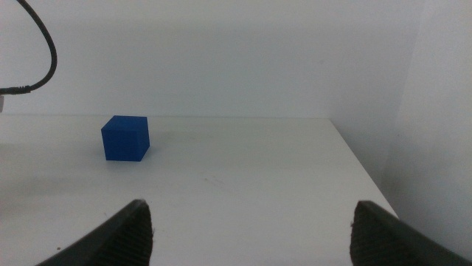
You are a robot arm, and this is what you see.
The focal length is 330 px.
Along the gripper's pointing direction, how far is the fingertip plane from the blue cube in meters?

0.345 metres

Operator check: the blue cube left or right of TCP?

left

